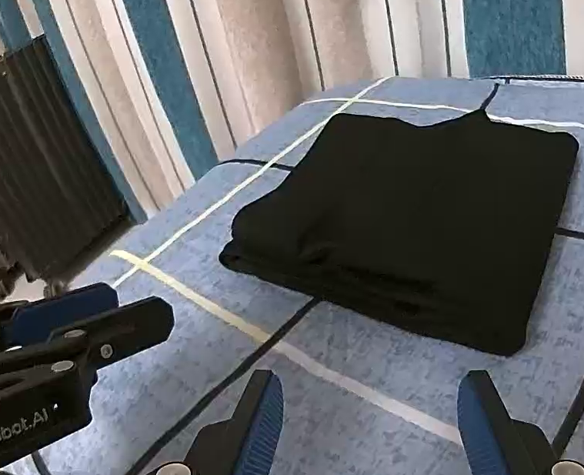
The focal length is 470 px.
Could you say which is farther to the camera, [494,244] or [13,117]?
[13,117]

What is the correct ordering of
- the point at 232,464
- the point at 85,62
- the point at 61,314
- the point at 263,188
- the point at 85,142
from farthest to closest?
the point at 85,142 > the point at 85,62 > the point at 263,188 > the point at 61,314 > the point at 232,464

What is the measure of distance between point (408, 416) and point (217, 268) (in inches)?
6.75

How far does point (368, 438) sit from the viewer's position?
7.28 inches

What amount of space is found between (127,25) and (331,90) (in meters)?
0.421

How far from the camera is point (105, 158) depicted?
3.809ft

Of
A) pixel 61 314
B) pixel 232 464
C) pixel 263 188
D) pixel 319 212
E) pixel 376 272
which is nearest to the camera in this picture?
pixel 232 464

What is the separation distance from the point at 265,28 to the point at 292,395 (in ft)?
1.934

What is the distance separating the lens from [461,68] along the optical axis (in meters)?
0.553

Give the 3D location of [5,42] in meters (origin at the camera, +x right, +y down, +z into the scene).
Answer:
(-0.913, -0.603, 1.186)

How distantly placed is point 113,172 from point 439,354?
1132 millimetres

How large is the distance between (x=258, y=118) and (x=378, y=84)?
0.265m

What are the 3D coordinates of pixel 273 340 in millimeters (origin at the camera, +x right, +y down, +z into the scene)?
(-10, 54, 247)

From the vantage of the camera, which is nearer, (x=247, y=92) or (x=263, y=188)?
(x=263, y=188)

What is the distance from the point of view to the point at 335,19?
0.577 m

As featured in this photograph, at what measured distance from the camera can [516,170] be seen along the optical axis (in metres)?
0.283

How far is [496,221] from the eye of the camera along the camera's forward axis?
250 millimetres

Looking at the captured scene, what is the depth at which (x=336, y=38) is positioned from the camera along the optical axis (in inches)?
23.44

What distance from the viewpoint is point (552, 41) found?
0.427 m

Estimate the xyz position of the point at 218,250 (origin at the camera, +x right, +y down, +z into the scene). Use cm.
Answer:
(-5.3, 0.9, 33.3)

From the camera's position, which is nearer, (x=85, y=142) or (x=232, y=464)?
(x=232, y=464)

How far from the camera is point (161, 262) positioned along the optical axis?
34.3 cm

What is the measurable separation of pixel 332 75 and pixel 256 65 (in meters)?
0.129
